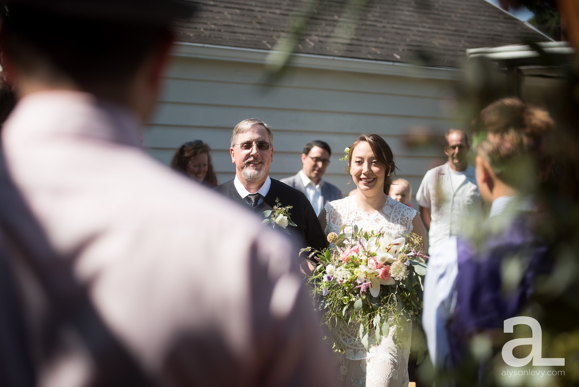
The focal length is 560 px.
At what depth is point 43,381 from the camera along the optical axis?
30.1 inches

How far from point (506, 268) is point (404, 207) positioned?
4212mm

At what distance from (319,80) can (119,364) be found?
26.0 ft

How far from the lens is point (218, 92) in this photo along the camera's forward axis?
7.79 m

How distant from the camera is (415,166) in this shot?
9.02 m

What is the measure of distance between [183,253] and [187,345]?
0.12m

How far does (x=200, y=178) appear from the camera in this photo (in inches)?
238

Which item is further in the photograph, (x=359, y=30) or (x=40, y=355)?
(x=359, y=30)

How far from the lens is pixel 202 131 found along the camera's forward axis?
7730mm

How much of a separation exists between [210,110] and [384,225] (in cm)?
381

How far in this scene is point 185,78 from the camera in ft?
25.0

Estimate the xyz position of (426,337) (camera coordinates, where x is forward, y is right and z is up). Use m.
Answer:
(2.15, 0.52, -0.55)

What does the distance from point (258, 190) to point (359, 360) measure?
162 centimetres

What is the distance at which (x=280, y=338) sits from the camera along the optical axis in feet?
2.69

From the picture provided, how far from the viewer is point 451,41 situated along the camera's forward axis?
375 inches

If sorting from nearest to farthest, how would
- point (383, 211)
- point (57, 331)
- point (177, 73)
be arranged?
point (57, 331), point (383, 211), point (177, 73)

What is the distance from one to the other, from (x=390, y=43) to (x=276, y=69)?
8.61m

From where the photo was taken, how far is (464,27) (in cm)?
1012

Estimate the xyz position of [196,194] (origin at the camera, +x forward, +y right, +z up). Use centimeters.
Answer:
(86, -14, 0)

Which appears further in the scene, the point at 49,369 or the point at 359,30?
the point at 359,30

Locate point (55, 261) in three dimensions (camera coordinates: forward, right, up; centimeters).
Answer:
(77, -32, -9)

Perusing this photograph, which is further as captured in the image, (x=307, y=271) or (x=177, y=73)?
(x=177, y=73)

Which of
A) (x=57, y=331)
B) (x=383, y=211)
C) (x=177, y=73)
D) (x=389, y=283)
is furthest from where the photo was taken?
(x=177, y=73)
